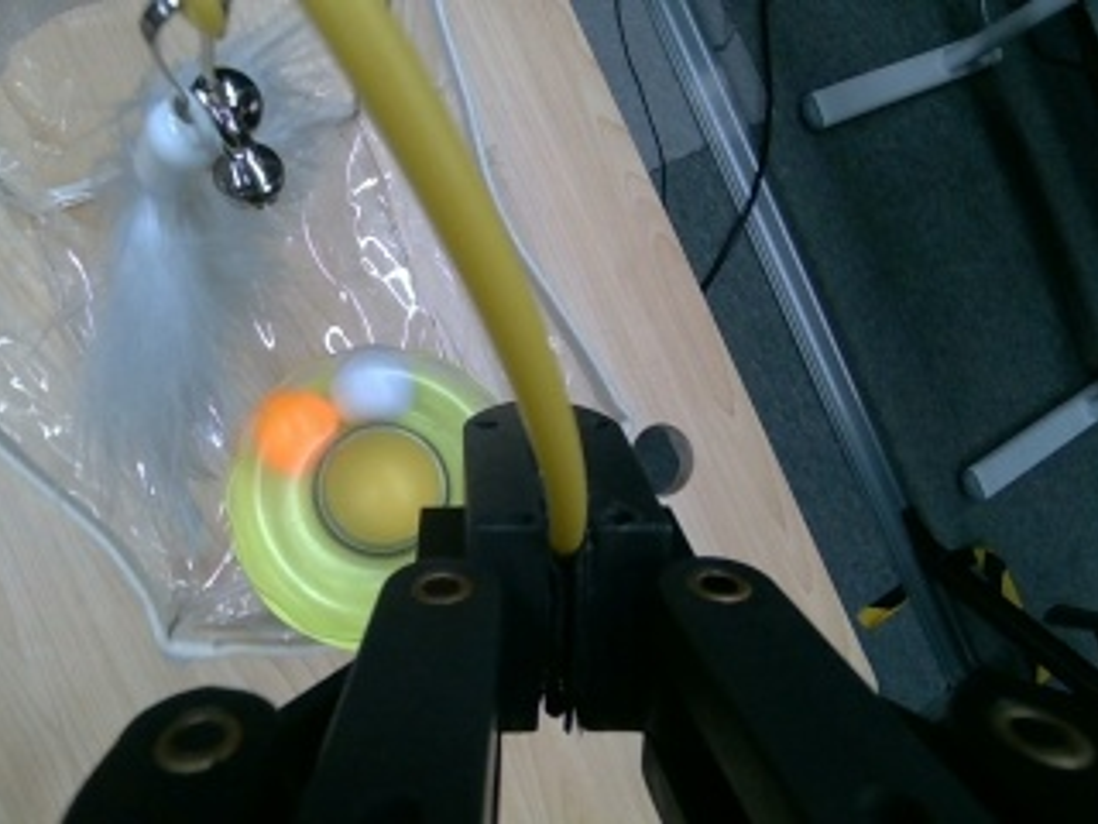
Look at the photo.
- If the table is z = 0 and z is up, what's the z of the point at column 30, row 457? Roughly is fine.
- approximately 0cm
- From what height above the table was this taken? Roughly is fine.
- approximately 46cm
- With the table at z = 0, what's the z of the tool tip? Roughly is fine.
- approximately 35cm
